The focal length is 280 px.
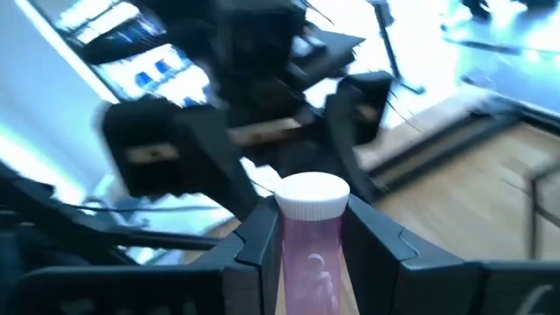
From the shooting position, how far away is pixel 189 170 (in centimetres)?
16.8

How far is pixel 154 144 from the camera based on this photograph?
0.160m

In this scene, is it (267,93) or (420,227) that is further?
(420,227)

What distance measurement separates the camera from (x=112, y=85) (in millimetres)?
2863

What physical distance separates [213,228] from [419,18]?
351.9cm

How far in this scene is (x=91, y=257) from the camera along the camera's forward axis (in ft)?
1.429

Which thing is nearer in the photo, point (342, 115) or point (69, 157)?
point (342, 115)

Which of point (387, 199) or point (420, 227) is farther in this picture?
point (387, 199)

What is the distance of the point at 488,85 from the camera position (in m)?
1.940

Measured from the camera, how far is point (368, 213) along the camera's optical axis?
0.088 m

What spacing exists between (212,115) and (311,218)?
99 mm

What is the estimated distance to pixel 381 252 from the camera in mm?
67

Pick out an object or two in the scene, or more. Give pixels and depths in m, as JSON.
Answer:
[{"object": "purplish-pink bottle", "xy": [310, 245], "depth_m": 0.090}]

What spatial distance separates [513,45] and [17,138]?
15.021 feet

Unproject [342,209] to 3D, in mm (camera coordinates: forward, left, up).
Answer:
(94, -19, -17)

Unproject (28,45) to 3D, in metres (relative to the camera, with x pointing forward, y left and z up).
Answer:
(2.617, 2.407, 1.048)

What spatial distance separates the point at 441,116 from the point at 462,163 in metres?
0.149

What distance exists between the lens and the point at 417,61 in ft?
8.718
